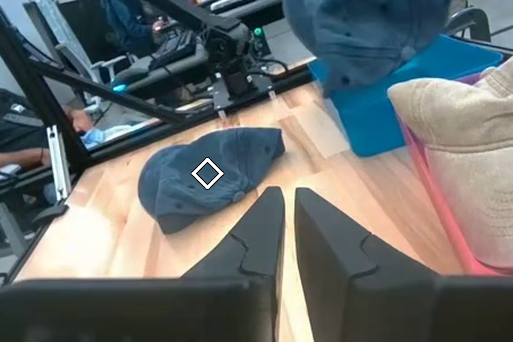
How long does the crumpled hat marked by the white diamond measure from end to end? roughly 0.205 metres
